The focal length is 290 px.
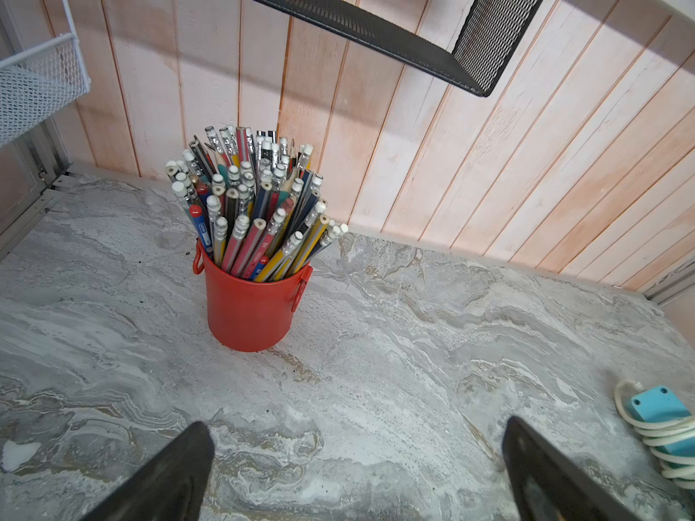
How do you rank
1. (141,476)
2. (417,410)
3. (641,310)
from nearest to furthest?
(141,476) → (417,410) → (641,310)

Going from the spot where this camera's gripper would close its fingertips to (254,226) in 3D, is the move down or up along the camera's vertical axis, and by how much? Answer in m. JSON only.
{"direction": "up", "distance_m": 0.071}

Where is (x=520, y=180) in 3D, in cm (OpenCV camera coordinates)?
(28.1, -12.1, 46.7)

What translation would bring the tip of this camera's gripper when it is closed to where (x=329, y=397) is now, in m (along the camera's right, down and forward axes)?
(-0.022, 0.082, 0.208)

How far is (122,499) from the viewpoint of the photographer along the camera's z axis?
66 millimetres

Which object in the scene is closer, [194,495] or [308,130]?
[194,495]

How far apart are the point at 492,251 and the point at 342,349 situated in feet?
1.274

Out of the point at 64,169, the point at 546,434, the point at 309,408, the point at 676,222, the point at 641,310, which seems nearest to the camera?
the point at 309,408

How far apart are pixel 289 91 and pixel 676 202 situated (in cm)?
68.3

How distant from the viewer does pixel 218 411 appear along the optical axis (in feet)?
0.874

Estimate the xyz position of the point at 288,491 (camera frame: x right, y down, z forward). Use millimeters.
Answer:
(-49, 182, 244)

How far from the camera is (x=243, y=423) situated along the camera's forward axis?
0.266 m

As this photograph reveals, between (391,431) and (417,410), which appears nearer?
(391,431)

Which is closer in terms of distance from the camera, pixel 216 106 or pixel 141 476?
pixel 141 476

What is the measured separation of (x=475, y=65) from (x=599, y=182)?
37.6 cm

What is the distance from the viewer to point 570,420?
0.365m

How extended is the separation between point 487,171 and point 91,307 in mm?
526

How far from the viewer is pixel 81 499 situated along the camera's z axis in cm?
21.1

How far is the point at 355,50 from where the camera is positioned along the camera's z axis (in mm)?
337

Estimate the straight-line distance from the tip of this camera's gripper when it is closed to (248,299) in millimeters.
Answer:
171

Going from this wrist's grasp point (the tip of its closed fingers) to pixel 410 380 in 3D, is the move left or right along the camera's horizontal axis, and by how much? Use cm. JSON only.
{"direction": "right", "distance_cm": 7.1}

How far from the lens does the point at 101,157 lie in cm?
41.5

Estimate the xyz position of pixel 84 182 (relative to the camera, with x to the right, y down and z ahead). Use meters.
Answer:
(-0.331, -0.092, 0.384)

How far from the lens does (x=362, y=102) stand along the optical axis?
1.233 feet

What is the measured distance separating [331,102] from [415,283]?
26.0 centimetres

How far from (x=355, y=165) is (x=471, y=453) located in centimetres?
37.1

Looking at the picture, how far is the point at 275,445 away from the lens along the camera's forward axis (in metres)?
0.262
